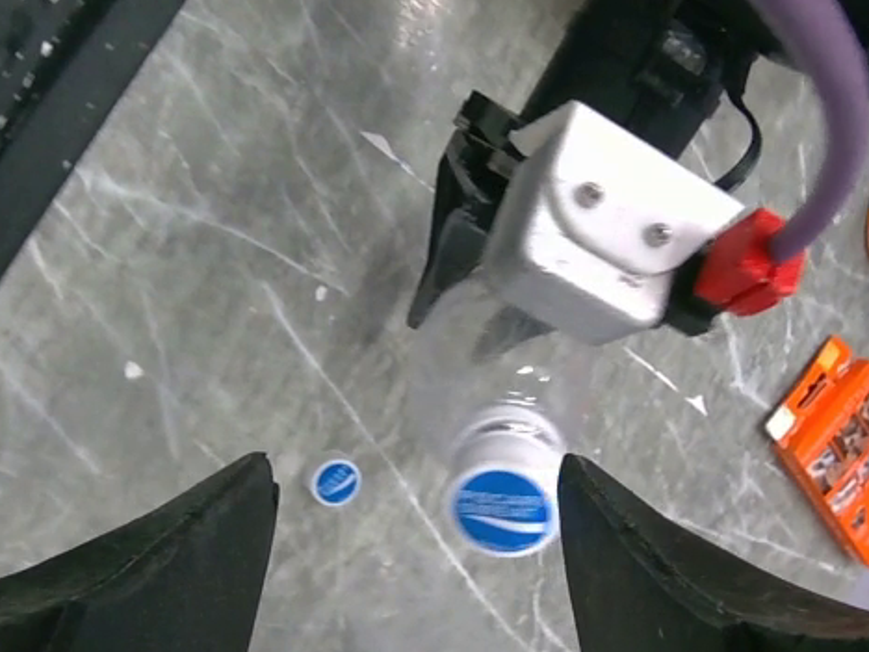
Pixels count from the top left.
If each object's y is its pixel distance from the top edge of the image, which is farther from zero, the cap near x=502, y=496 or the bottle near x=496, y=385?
The cap
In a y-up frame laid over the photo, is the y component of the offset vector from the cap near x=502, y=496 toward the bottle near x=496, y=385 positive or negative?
Positive
